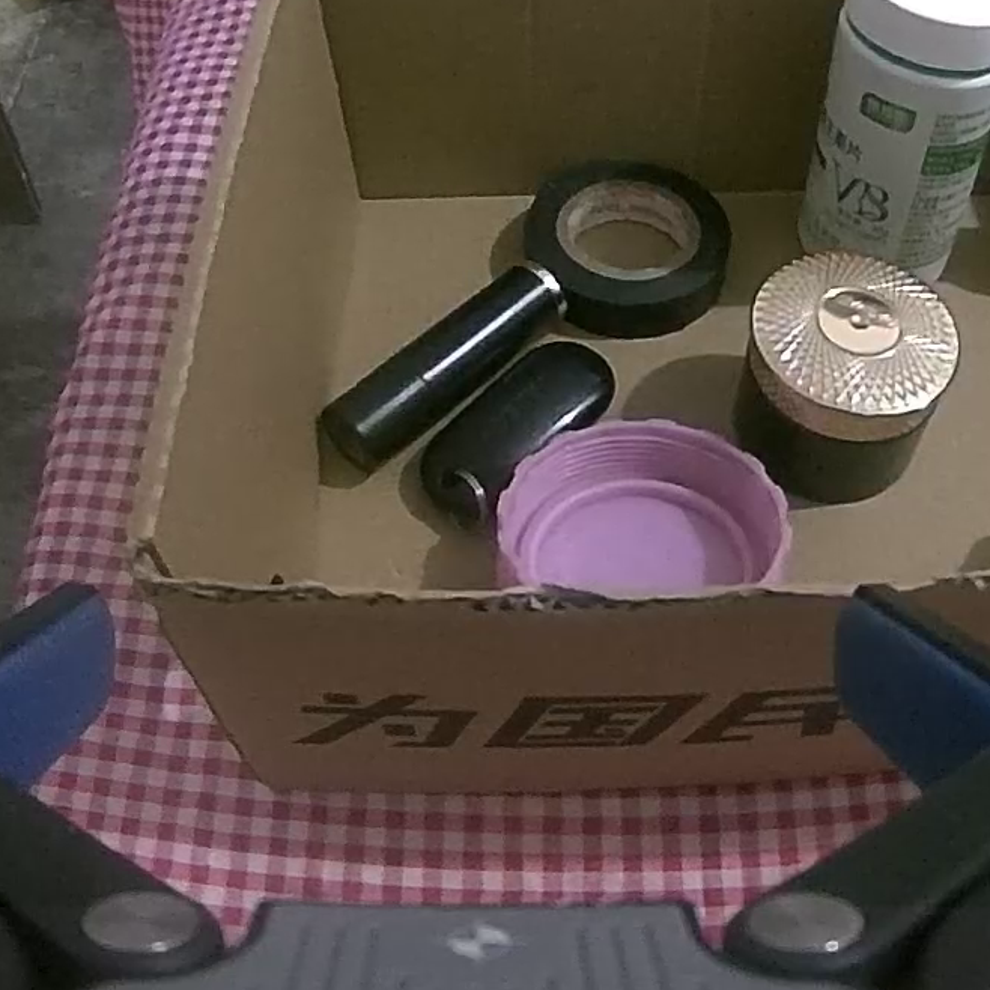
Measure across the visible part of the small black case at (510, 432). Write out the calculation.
Real size ≈ 6.5 cm
Edge pixels: (435, 507), (594, 350)
Size in the image = √((594 − 435)² + (507 − 350)²) = 223 px
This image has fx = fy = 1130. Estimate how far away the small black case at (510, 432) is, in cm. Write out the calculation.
Depth = focal length × real size ÷ size in the image = 1130 × 6.5 ÷ 223 = 32.9 cm
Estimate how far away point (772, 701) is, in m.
0.20
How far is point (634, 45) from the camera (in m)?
0.35
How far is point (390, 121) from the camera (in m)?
0.37
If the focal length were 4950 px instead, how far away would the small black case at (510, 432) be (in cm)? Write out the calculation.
Depth = focal length × real size ÷ size in the image = 4950 × 6.5 ÷ 223 = 144.3 cm
